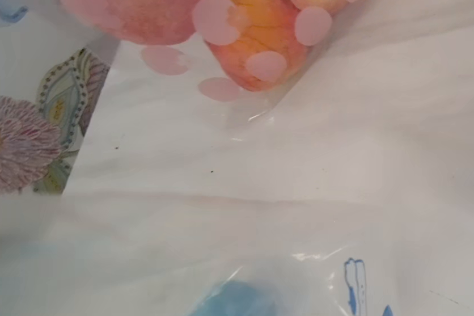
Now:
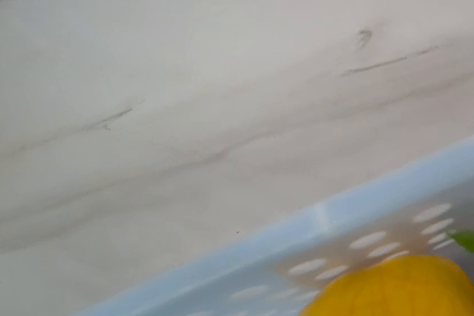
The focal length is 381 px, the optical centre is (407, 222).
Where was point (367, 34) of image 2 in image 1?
out of view
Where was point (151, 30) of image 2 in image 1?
out of view
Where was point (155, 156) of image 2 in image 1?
out of view
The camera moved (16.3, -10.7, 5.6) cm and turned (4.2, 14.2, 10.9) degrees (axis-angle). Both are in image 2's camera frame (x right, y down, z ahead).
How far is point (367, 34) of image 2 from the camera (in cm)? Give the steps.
Match in image 1: out of view, so can't triangulate
Depth by eye: about 16.1 cm
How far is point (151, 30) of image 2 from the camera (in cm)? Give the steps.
Match in image 1: out of view, so can't triangulate
Depth by eye: about 17.8 cm
